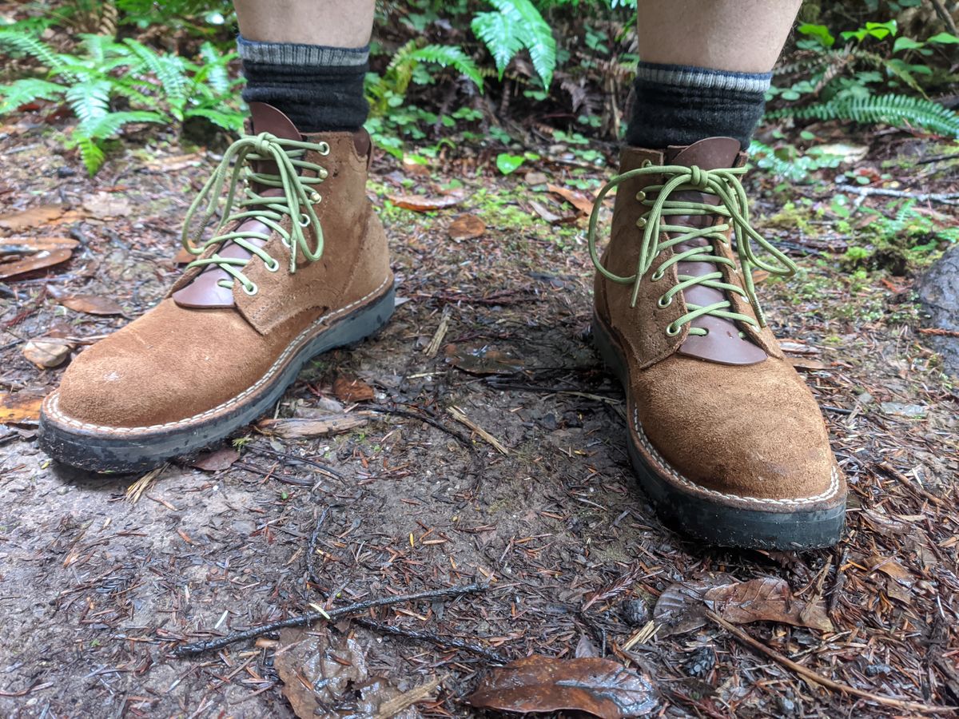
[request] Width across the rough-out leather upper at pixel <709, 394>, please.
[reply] The rough-out leather upper at pixel <709, 394> is roughly 9.9 cm across.
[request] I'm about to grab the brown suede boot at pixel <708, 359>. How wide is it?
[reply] To grasp the brown suede boot at pixel <708, 359>, the gripper must open about 9.7 cm.
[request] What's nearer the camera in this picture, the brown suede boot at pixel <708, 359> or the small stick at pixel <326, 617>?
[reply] Of the two, the brown suede boot at pixel <708, 359> and the small stick at pixel <326, 617>, the one nearest the camera is the small stick.
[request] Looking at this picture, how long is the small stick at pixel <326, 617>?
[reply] Physically, the small stick at pixel <326, 617> is about 16.1 cm in length.
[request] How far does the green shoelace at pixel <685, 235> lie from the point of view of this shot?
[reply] The z-distance from the camera to the green shoelace at pixel <685, 235> is 45.2 cm.
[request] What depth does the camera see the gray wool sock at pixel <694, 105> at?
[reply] From where the picture was taken, the gray wool sock at pixel <694, 105> is about 43.5 cm away.
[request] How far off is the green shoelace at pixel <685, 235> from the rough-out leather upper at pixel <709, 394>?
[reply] Straight-line distance, the rough-out leather upper at pixel <709, 394> to the green shoelace at pixel <685, 235>: 10.9 cm.
